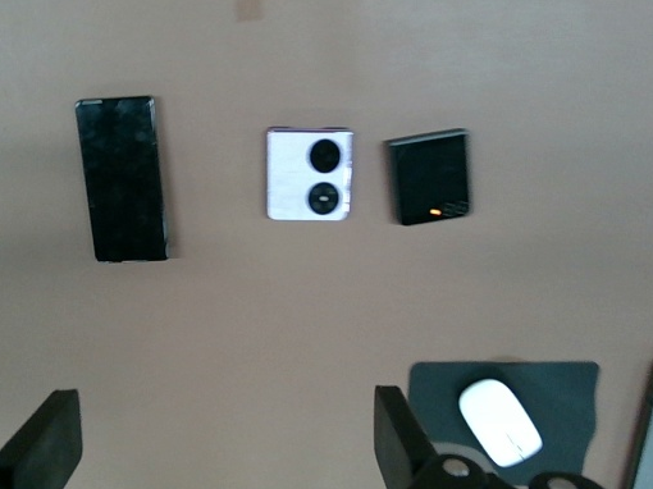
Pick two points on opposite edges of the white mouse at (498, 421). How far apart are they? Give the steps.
Real size ≈ 5.6 cm
Opposite edges: (477, 436), (522, 406)
Size in pixels = √((522 − 477)² + (436 − 406)²) = 54 px
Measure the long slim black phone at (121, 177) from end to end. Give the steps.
Real size ≈ 15.3 cm
Opposite edges: (114, 99), (129, 260)
Size in pixels = √((129 − 114)² + (260 − 99)²) = 162 px
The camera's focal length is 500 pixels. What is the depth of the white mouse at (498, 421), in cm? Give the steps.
Distance = focal length × real size / size in pixels = 500 × 5.6 / 54 = 51.9 cm
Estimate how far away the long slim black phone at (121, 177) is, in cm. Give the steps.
Distance = focal length × real size / size in pixels = 500 × 15.3 / 162 = 47.2 cm
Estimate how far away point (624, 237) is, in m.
0.49
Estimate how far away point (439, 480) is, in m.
0.10
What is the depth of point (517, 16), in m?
0.44
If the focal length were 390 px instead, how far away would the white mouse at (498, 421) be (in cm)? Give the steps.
Distance = focal length × real size / size in pixels = 390 × 5.6 / 54 = 40.4 cm
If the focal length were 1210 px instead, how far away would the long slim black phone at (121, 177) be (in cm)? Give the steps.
Distance = focal length × real size / size in pixels = 1210 × 15.3 / 162 = 114.3 cm
